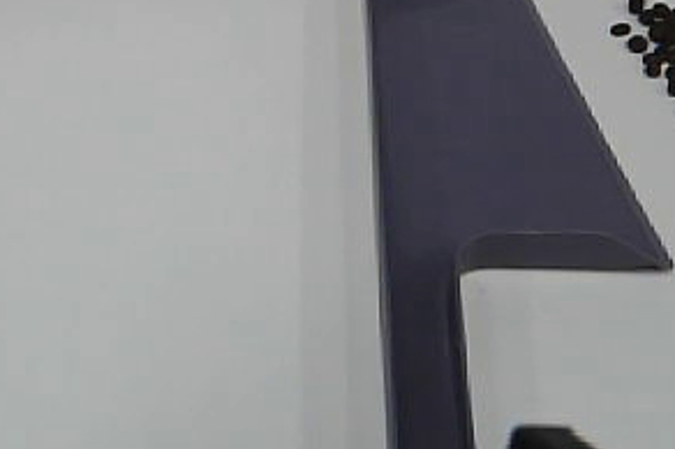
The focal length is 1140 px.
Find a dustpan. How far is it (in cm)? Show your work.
Pixel: (470, 151)
Endpoints: (377, 264), (666, 251)
Apparent size = √((666 − 377)² + (264 − 251)²) = 289 px
True size ≈ 10.9 cm
Distance = focal length × true size ÷ apparent size = 1140 × 10.9 ÷ 289 = 43.0 cm
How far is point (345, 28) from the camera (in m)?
0.536
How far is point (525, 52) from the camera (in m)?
0.506
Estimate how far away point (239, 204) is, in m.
0.471
